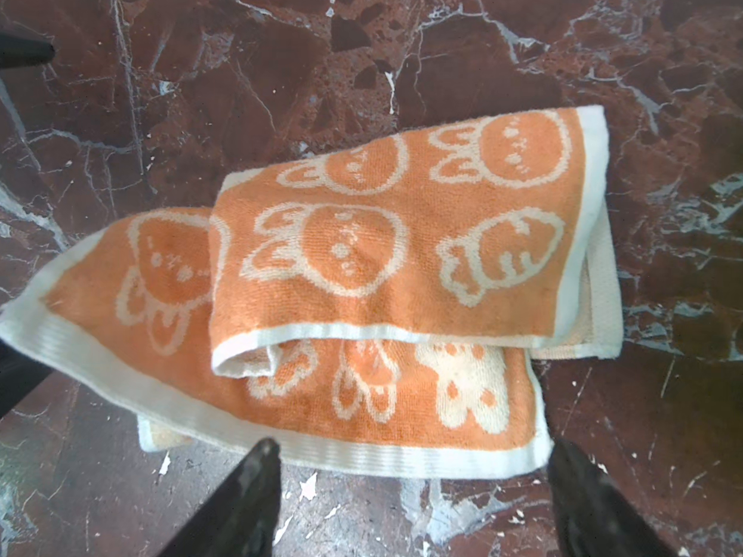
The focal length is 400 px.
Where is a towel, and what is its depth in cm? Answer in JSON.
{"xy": [339, 312], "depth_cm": 16.4}
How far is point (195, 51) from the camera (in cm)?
27.5
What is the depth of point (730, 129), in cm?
22.4
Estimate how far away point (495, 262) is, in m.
0.181
